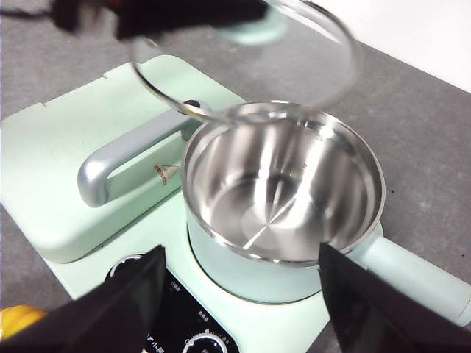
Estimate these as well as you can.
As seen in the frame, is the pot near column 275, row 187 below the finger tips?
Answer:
no
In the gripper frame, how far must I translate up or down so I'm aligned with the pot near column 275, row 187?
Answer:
5.8 cm down
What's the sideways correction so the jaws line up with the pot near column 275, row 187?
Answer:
3.3 cm to the right
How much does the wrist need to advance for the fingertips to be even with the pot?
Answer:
19.7 cm
